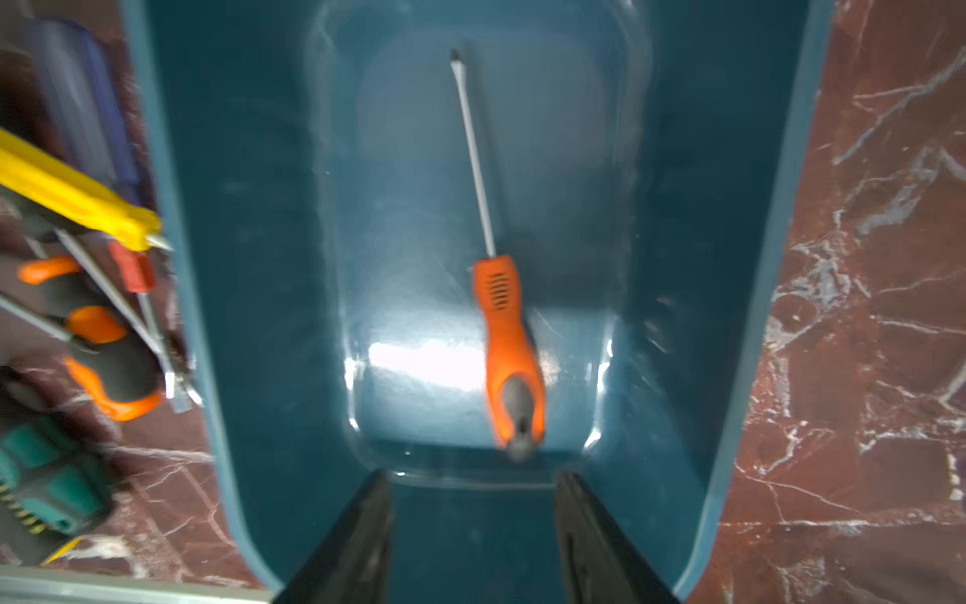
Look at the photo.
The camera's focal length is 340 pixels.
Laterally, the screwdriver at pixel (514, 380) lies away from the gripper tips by 0.016 m to the right.
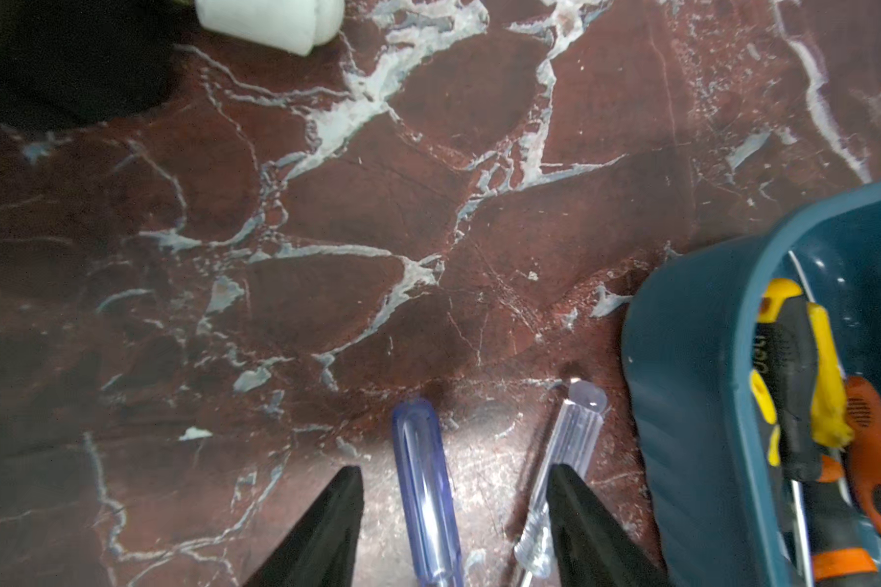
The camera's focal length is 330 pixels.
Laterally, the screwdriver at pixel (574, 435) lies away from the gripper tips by 0.049 m to the right.
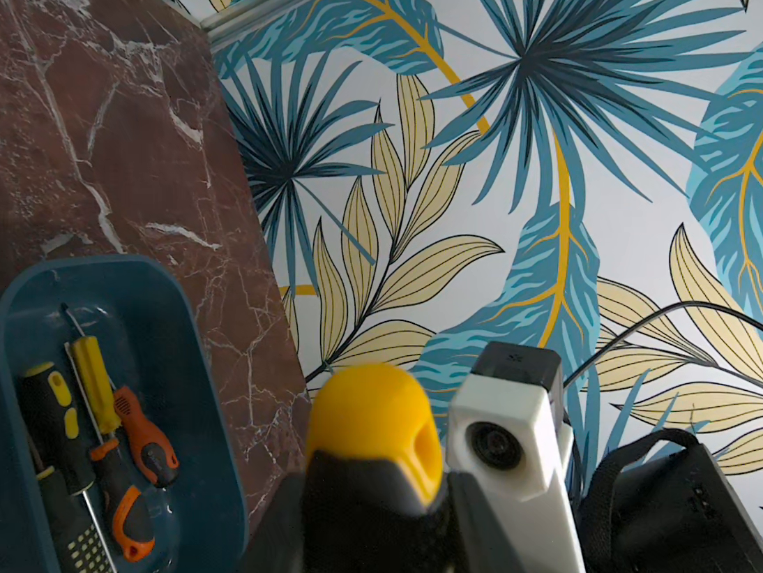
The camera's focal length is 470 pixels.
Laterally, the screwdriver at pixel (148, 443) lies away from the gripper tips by 0.179 m to the left.
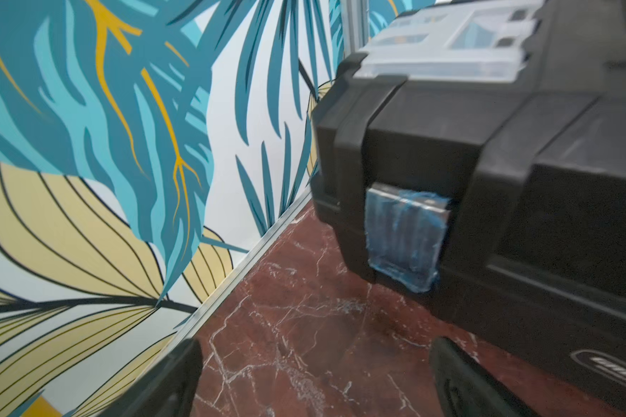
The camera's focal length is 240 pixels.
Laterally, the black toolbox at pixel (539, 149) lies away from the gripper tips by 0.084 m to the right.
